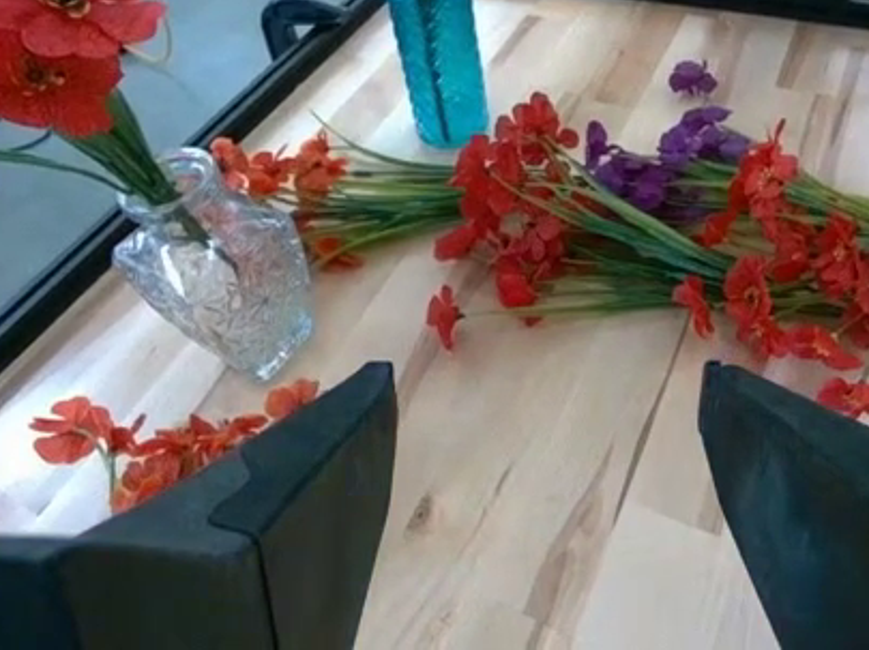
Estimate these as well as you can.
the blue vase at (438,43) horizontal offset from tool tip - Left: 4.4 centimeters
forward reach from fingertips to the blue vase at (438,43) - 37.8 centimeters
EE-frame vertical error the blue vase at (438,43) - Up: 4.0 centimeters
